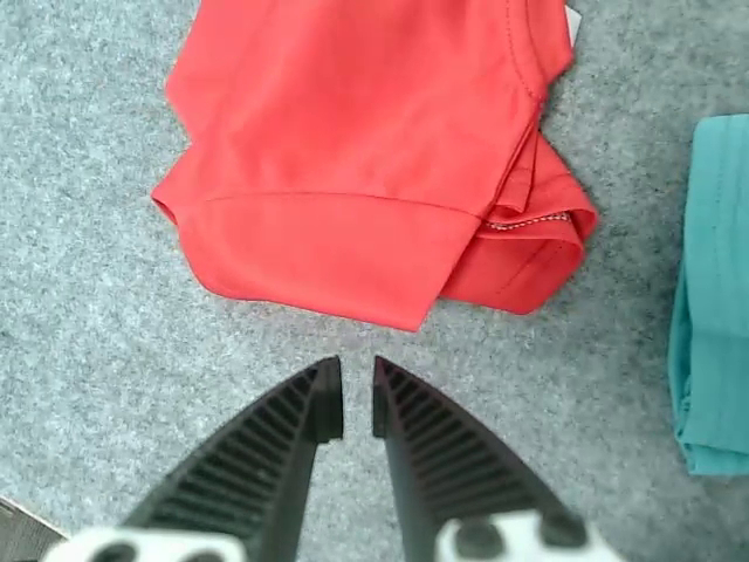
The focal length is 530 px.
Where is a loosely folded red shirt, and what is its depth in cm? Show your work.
Position in the image: (352, 152)
Opposite edges: (173, 165), (565, 165)
Span in pixels = 565 − 173 = 392 px
True span ≈ 17.3 cm
Distance from the camera = focal length × true span / span in pixels = 530 × 17.3 / 392 = 23.4 cm
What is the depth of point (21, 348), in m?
0.276
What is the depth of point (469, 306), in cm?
23.6
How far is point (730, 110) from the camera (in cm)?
21.9
